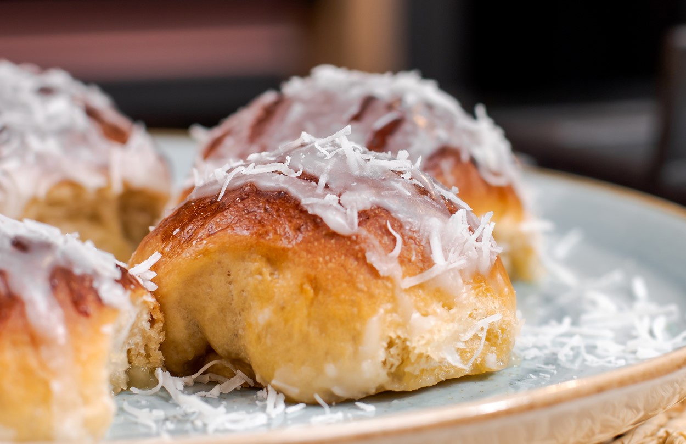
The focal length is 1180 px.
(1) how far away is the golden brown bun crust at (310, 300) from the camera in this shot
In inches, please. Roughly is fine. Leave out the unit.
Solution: 10
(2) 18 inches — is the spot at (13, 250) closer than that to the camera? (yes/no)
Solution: Yes
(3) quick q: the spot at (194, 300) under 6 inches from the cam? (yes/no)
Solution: No
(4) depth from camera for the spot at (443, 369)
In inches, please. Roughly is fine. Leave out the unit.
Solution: 10
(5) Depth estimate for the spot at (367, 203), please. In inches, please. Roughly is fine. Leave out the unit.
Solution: 10
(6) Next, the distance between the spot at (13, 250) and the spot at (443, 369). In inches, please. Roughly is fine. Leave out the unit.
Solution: 4
